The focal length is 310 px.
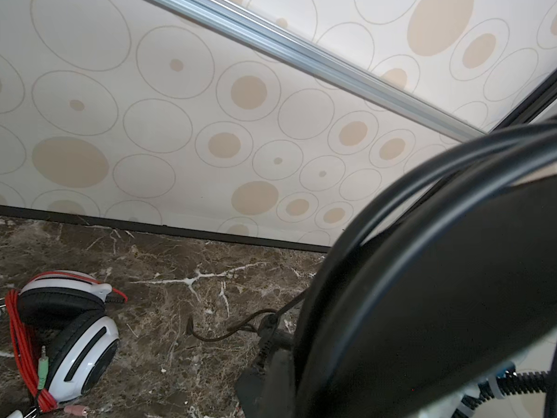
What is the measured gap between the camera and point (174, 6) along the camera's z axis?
0.359 m

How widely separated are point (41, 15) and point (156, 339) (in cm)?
44.5

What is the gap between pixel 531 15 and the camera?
47.1cm

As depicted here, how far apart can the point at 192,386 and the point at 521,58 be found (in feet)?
2.562

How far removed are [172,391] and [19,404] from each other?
0.594 feet

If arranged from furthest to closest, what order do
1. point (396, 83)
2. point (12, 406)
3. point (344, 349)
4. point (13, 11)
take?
point (396, 83), point (12, 406), point (13, 11), point (344, 349)

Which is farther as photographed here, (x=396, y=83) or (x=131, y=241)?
(x=131, y=241)

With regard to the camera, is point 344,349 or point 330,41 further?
point 330,41

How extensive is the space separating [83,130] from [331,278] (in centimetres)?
53.6

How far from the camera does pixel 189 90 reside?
0.481 meters

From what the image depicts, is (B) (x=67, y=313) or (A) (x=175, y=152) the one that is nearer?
(B) (x=67, y=313)

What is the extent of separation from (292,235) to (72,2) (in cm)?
60.3

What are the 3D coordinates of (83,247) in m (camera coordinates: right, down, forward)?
(-0.332, 0.060, 0.565)

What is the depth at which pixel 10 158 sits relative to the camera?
20.15 inches

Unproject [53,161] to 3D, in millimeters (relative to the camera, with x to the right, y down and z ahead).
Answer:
(-363, -74, 532)

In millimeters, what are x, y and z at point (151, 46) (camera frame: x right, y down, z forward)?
(-170, -205, 423)

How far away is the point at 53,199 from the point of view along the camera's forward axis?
1.917ft

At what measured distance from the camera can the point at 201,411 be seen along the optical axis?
19.62 inches

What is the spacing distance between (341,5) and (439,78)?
239mm

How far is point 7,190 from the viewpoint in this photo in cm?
55.2

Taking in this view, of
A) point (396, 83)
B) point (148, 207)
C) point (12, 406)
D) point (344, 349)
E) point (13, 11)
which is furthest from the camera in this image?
point (148, 207)

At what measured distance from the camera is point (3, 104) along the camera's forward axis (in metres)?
0.450

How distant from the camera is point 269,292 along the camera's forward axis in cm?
68.1
